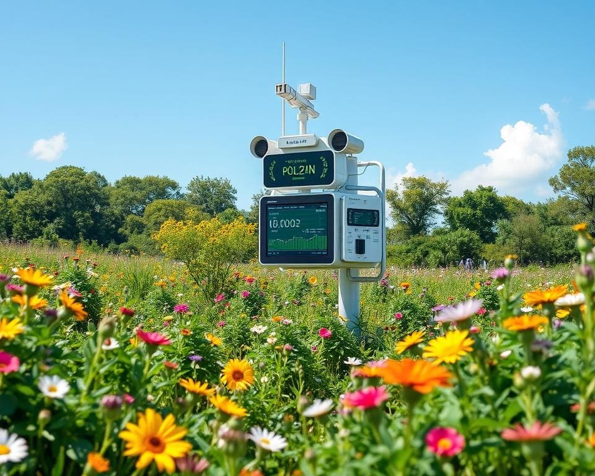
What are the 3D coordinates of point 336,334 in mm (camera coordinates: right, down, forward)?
(321, 792, 4945)

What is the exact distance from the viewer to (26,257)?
9273 millimetres

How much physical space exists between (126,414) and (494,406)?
1123 millimetres

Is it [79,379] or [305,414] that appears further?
[79,379]

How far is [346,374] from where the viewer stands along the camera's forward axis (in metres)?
4.66

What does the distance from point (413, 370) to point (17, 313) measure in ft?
4.90

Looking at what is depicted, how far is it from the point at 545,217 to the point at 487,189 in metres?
11.1

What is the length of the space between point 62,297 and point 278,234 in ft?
13.4

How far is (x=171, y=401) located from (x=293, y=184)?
11.1 ft

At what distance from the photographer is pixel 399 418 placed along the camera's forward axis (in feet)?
6.51

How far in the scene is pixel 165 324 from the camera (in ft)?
16.0

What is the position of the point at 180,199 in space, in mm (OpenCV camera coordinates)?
(-10493, -3479, 54406)

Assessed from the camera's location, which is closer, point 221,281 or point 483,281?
point 483,281

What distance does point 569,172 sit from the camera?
33.7m

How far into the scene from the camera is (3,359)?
1.80 meters

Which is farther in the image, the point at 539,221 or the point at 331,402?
the point at 539,221

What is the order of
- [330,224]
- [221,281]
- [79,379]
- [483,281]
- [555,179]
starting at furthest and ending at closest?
[555,179] → [221,281] → [483,281] → [330,224] → [79,379]

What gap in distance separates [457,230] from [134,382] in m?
38.1

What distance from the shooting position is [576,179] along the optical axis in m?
33.4

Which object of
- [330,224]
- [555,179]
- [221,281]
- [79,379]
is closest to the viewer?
[79,379]

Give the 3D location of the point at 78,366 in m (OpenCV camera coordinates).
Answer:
(-0.96, 0.56, 2.66)

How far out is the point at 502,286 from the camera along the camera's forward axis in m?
2.51

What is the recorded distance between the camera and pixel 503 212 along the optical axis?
4653 cm
